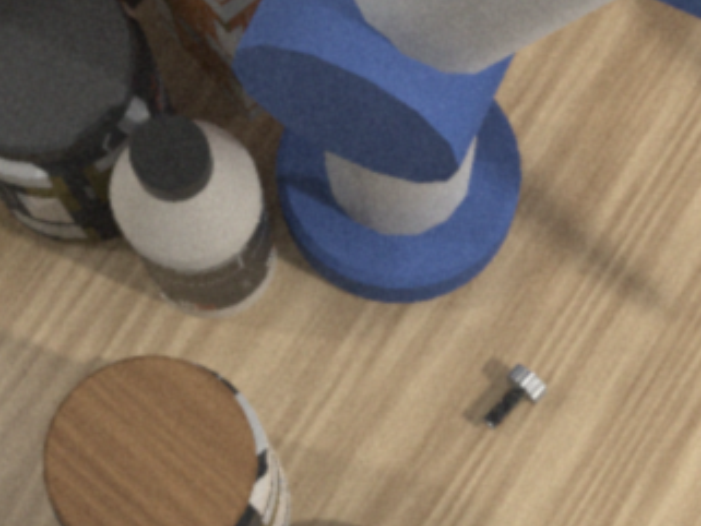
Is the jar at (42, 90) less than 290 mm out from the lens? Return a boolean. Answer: False
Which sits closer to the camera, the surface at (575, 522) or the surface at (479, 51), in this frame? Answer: The surface at (479, 51)
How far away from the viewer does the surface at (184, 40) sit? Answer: 702 mm
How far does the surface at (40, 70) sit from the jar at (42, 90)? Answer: 8 mm
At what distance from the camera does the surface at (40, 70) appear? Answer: 593 mm
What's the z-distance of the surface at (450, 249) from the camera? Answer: 651 mm
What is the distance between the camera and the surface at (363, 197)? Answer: 618 mm
